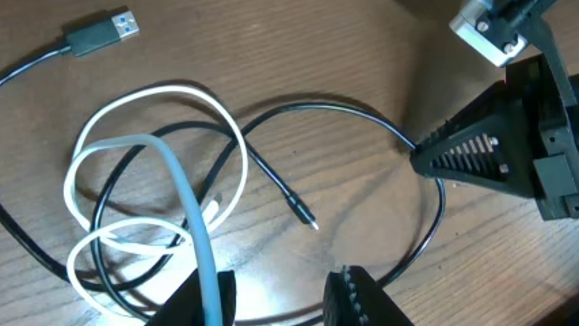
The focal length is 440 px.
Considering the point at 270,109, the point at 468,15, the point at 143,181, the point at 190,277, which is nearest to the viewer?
the point at 190,277

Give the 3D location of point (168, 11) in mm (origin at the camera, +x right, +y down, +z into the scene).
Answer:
(-74, -93, 263)

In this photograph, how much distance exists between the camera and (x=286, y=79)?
0.297 m

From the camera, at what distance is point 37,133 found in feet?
0.789

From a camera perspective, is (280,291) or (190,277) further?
(280,291)

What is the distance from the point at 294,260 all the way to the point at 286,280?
15 millimetres

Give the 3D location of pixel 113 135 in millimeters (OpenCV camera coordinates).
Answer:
(-104, -17, 257)

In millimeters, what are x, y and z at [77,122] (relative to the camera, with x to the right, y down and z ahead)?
(-121, -23, 248)

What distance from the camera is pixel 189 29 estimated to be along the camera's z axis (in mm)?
269

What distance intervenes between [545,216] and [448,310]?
5.56 inches

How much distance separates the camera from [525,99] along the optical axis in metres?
0.254

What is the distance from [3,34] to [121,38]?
61 mm

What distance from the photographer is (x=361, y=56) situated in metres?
0.318

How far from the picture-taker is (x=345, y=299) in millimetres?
85

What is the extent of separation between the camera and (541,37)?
0.233 m

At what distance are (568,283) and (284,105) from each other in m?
0.334

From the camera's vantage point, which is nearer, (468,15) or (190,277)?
(190,277)

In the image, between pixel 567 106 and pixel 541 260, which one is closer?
pixel 567 106

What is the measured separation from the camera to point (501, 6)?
9.08 inches

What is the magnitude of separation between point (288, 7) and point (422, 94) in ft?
0.414

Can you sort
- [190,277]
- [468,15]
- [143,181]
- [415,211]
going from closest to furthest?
1. [190,277]
2. [468,15]
3. [143,181]
4. [415,211]

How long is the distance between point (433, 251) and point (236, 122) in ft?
0.627

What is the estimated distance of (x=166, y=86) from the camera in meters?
0.266
